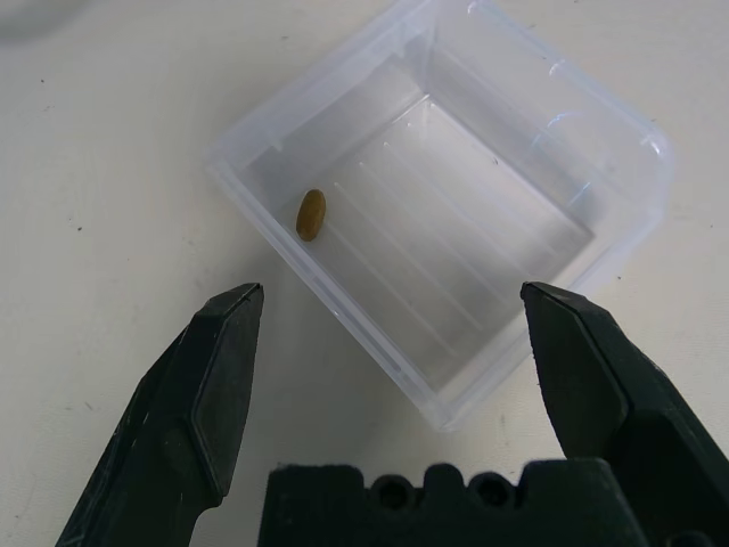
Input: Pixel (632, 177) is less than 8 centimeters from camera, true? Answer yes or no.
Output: No.
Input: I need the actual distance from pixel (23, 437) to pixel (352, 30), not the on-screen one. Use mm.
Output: Best guess: 214 millimeters.
